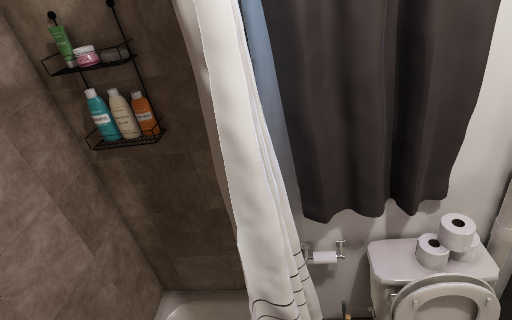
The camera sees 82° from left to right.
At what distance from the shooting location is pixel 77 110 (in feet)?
3.577

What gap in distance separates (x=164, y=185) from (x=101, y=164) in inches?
10.54

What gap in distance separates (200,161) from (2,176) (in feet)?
1.993

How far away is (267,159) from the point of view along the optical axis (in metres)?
0.905

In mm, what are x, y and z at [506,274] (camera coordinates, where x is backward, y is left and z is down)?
(-1394, -1180, 539)

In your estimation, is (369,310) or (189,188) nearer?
(189,188)

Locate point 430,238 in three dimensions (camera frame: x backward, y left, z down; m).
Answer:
(-1.156, -0.682, 0.307)

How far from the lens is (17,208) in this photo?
2.973 ft

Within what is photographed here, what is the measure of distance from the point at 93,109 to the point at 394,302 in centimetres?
130.2

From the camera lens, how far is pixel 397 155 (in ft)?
3.439

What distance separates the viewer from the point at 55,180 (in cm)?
105.2

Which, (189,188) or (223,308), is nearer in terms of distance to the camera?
(189,188)

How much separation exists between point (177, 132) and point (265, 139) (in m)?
0.367

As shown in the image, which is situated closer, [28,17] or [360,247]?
[28,17]

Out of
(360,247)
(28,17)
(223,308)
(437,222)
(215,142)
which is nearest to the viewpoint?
(215,142)

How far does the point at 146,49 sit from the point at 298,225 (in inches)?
36.55

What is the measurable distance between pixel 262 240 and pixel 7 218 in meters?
0.762

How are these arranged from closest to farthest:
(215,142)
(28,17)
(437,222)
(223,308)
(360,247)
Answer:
(215,142) < (28,17) < (437,222) < (360,247) < (223,308)

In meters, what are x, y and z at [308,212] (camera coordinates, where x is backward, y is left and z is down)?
(-1.136, -0.201, 0.201)

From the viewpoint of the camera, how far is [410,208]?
1071 mm

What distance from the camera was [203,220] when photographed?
135.6 centimetres

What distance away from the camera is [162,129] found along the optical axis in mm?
1094

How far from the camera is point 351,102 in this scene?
89.5 centimetres
